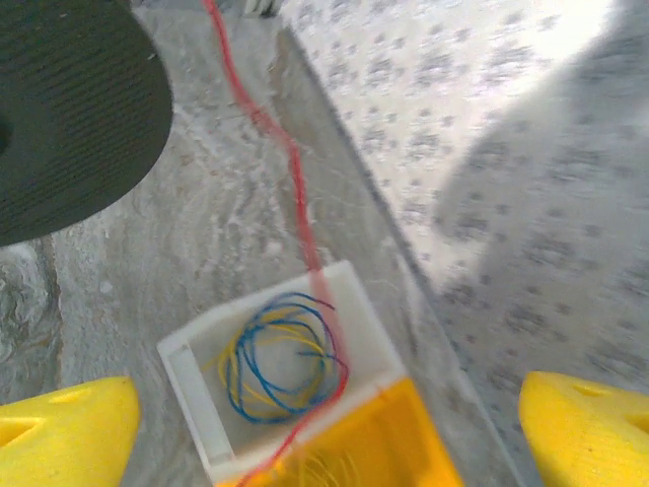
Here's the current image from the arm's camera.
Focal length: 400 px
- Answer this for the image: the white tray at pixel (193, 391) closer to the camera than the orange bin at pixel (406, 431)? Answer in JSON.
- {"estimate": true}
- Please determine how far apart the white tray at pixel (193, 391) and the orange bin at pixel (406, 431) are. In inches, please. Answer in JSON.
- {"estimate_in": 7.8}
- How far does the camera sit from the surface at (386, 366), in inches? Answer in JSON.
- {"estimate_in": 14.3}
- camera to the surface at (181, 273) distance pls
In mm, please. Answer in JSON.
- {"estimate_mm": 393}
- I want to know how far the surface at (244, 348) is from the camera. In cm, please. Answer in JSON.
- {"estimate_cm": 34.0}
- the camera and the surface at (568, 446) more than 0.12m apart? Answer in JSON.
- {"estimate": false}
